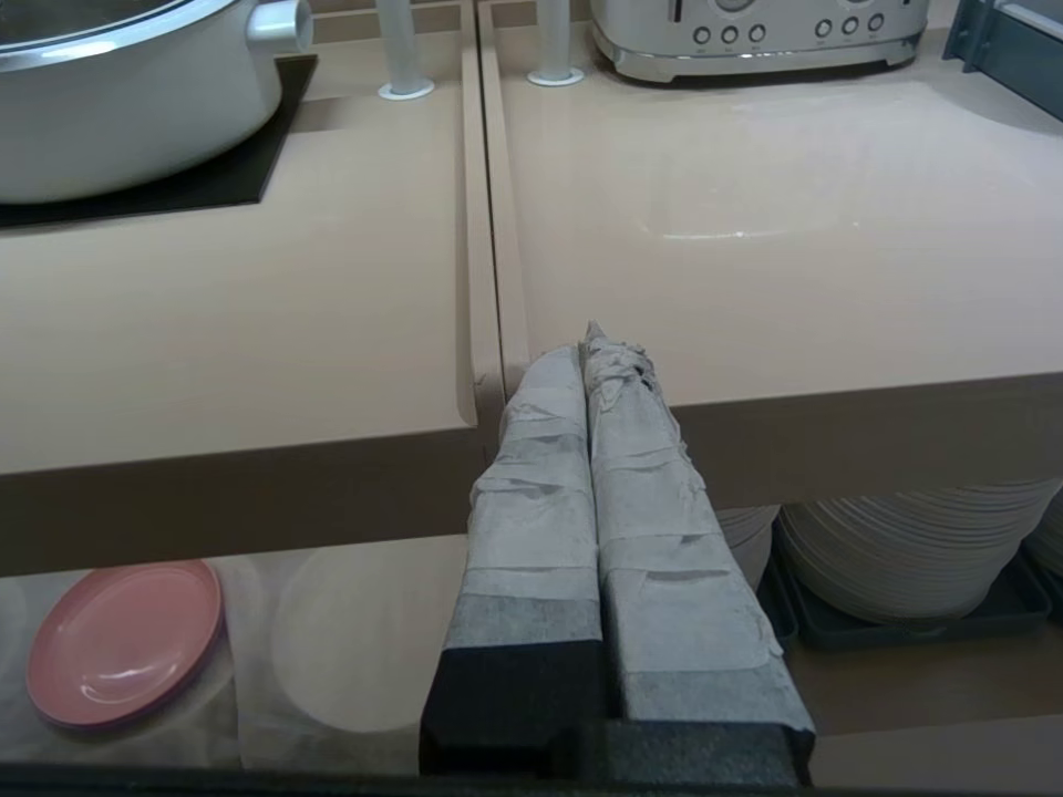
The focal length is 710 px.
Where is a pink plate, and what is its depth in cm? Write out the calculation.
Location: (122, 641)
Endpoints: (30, 656), (219, 637)
Apparent size = √((219 − 30)² + (656 − 637)²) = 190 px
Actual size ≈ 19.1 cm
Depth = focal length × actual size / apparent size = 710 × 19.1 / 190 = 71.4 cm
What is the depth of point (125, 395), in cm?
37.7
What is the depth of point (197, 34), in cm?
52.1
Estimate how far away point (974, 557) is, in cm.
63.5
